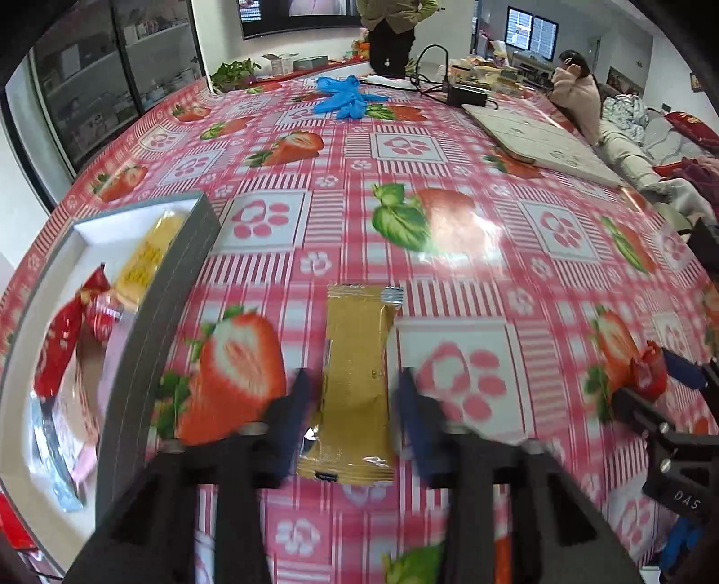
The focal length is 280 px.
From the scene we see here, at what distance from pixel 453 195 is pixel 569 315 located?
0.130m

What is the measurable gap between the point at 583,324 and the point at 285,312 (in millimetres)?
194

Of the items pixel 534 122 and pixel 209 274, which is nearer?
pixel 209 274

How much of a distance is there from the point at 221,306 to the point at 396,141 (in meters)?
0.244

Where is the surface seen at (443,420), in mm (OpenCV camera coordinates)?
(30, 37, 82)

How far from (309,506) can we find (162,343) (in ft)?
0.379

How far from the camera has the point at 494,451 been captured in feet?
0.215

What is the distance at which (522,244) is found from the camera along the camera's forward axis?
174 millimetres

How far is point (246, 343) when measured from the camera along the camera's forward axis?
14.0cm

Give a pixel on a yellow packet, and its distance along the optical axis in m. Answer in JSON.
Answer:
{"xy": [148, 256], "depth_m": 0.138}

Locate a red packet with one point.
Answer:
[646, 371]

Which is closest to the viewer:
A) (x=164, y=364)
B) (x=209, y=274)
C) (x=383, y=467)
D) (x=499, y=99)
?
(x=383, y=467)

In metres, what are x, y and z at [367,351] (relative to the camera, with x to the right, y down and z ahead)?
(0.007, 0.020, 0.123)

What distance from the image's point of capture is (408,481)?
10.3cm

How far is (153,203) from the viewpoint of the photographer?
0.168 metres

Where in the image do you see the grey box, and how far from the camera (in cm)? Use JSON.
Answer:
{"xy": [180, 278], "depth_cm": 14.5}

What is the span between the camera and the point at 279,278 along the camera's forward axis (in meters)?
0.162

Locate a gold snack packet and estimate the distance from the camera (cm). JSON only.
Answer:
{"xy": [357, 381], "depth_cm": 11.6}

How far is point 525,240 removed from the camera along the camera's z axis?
177mm

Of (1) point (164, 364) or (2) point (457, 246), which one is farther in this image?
(2) point (457, 246)

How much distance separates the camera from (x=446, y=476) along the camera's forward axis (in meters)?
0.064
